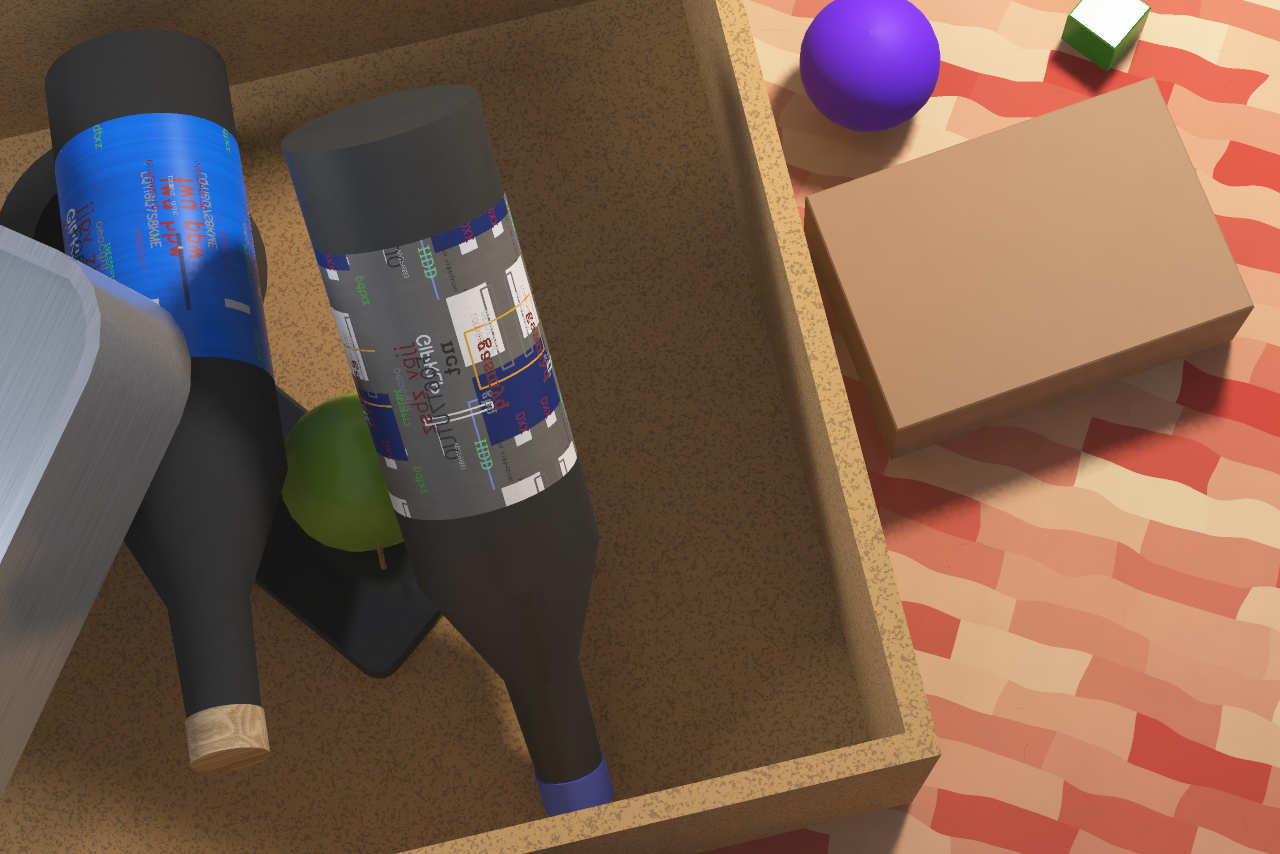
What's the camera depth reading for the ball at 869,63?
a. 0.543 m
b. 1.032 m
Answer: b
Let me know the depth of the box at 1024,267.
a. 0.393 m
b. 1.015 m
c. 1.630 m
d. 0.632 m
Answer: b
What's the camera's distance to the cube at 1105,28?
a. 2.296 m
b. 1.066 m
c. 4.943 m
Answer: b
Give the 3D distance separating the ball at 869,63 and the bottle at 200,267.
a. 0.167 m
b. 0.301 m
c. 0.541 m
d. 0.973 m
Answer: b
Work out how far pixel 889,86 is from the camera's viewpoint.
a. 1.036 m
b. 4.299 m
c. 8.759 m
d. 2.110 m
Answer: a
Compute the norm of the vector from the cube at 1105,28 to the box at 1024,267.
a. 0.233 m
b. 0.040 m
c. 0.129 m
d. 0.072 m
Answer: c
